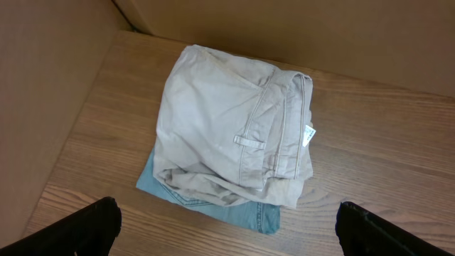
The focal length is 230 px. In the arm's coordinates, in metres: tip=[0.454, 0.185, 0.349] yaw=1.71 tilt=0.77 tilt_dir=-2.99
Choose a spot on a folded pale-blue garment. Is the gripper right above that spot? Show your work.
Folded pale-blue garment: pixel (212, 206)
Where the gripper would land: (229, 205)
Gap right in the picture ≈ -0.029 m
Gap up in the picture ≈ -0.002 m
Picture right, in the arm's axes = (cos(yaw), sin(yaw)) = (cos(1.71), sin(1.71)) = (-0.139, 0.990)
Picture up, in the arm's axes = (-sin(yaw), cos(yaw)) = (-0.990, -0.139)
Move = gap right × picture right + gap up × picture up = -0.029 × (-0.139, 0.990) + (-0.002) × (-0.990, -0.139) = (0.006, -0.028) m
New position = tip + move = (0.454, 0.185) + (0.006, -0.028) = (0.460, 0.157) m
Distance to move = √(0.006² + (-0.028)²) = 0.029 m
Lined up (within 0.02 m)? 0.029 ≥ 0.02, so no
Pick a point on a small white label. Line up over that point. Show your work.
Small white label: pixel (309, 135)
Where the gripper would land: (229, 205)
Gap right in the picture ≈ 0.144 m
Gap up in the picture ≈ 0.123 m
Picture right, in the arm's axes = (cos(yaw), sin(yaw)) = (cos(1.71), sin(1.71)) = (-0.139, 0.990)
Picture up, in the arm's axes = (-sin(yaw), cos(yaw)) = (-0.990, -0.139)
Move = gap right × picture right + gap up × picture up = 0.144 × (-0.139, 0.990) + 0.123 × (-0.990, -0.139) = (-0.142, 0.125) m
New position = tip + move = (0.454, 0.185) + (-0.142, 0.125) = (0.312, 0.310) m
Distance to move = √((-0.142)² + 0.125²) = 0.189 m
Lined up to begin with (within 0.02 m)? 0.189 ≥ 0.02, so no
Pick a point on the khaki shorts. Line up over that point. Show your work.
Khaki shorts: pixel (227, 128)
Where the gripper would land: (229, 205)
Gap right in the picture ≈ -0.004 m
Gap up in the picture ≈ 0.128 m
Picture right, in the arm's axes = (cos(yaw), sin(yaw)) = (cos(1.71), sin(1.71)) = (-0.139, 0.990)
Picture up, in the arm's axes = (-sin(yaw), cos(yaw)) = (-0.990, -0.139)
Move = gap right × picture right + gap up × picture up = -0.004 × (-0.139, 0.990) + 0.128 × (-0.990, -0.139) = (-0.126, -0.022) m
New position = tip + move = (0.454, 0.185) + (-0.126, -0.022) = (0.328, 0.163) m
Distance to move = √((-0.126)² + (-0.022)²) = 0.128 m
Lined up to begin with (within 0.02 m)? 0.128 ≥ 0.02, so no
